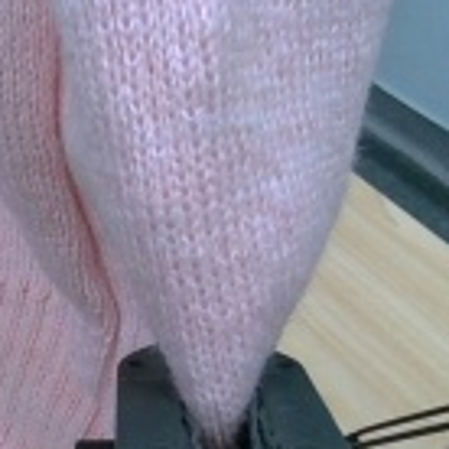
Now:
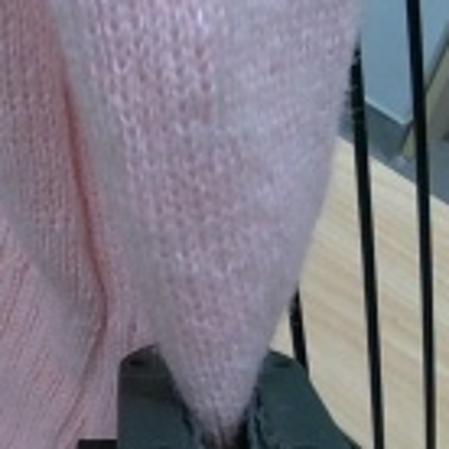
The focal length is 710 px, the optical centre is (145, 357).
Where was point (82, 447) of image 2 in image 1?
on the gripper
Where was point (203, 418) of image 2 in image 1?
moved
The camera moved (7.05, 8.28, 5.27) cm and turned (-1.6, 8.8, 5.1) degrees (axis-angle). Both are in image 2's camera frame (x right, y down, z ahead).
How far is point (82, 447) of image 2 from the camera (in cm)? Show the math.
Same point in image 1: it moves with the camera, so can't triangulate
Depth ≈ 9.2 cm
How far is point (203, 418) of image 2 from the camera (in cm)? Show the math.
Same point in image 1: it moved, so can't triangulate
Depth ≈ 9.3 cm
